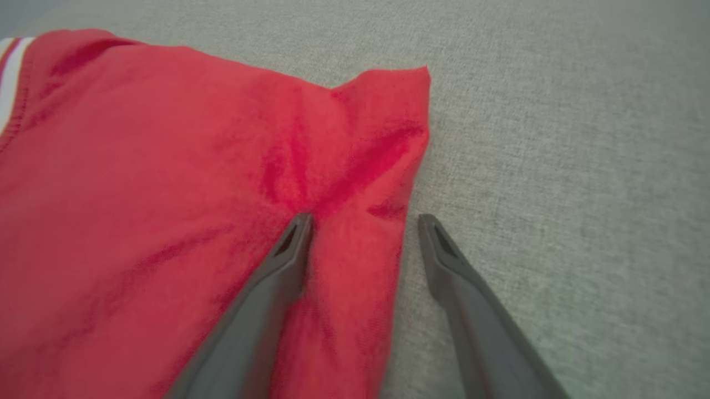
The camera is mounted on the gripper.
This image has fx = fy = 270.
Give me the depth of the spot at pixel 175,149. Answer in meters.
0.101 m
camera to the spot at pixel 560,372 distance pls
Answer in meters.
0.072 m
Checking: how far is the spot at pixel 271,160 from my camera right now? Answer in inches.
4.3 in
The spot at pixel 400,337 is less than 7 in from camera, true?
yes
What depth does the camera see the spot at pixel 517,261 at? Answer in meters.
0.088 m
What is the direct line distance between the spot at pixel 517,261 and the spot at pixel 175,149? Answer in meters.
0.126 m
